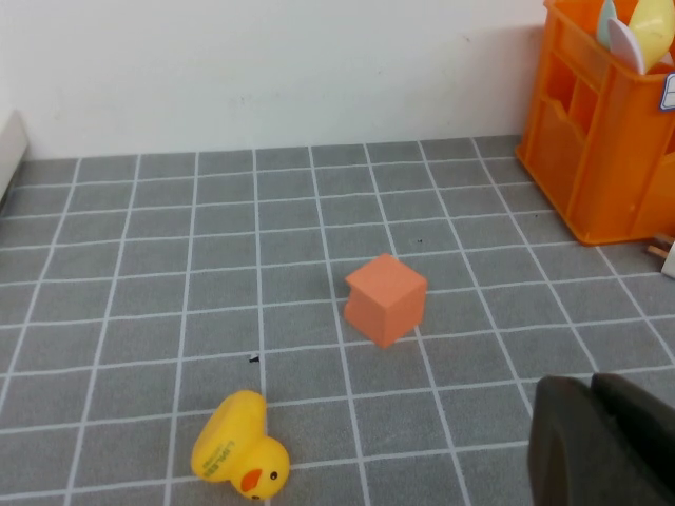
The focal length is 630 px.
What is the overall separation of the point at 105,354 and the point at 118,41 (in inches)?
10.36

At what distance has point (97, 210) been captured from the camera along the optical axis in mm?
514

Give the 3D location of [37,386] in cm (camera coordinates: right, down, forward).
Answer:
(-17.4, 7.3, 37.7)

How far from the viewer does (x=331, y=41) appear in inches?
20.83

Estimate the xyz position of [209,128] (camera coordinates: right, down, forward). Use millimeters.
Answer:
(-111, -119, 569)

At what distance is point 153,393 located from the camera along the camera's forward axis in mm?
372

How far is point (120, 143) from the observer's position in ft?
1.870

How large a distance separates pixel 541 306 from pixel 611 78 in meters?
0.152

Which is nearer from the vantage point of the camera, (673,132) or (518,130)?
(673,132)

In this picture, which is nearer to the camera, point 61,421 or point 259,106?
point 61,421

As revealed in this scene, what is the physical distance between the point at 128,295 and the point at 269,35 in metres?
0.241

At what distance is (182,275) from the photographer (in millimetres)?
453

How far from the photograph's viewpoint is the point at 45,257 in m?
0.468

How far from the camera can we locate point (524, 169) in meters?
0.560

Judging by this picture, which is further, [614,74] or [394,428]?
[614,74]

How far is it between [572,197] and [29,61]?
1.436 ft

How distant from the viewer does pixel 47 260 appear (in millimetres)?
465

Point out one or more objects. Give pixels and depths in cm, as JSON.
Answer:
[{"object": "small orange cube", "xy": [385, 298], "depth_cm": 38.0}]
